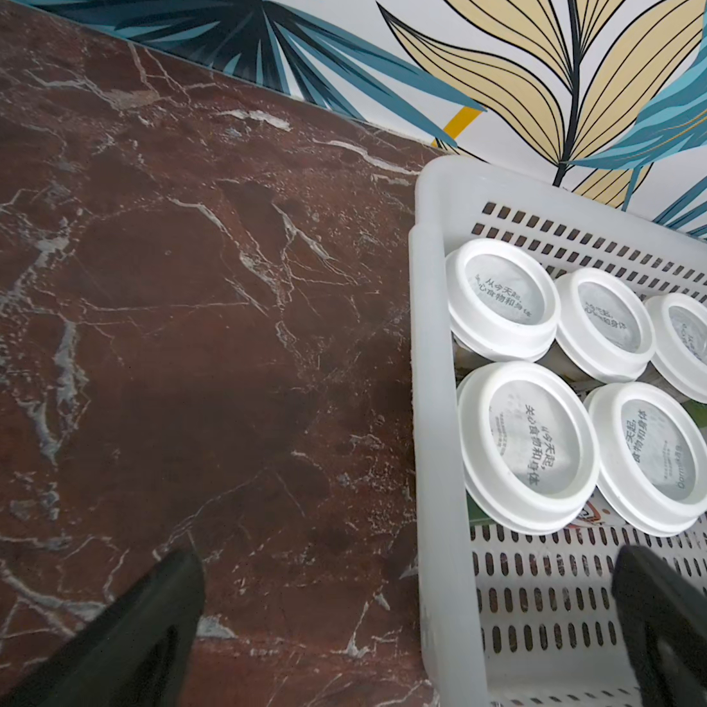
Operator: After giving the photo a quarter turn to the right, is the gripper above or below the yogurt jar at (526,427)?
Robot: above
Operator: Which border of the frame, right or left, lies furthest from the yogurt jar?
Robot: left
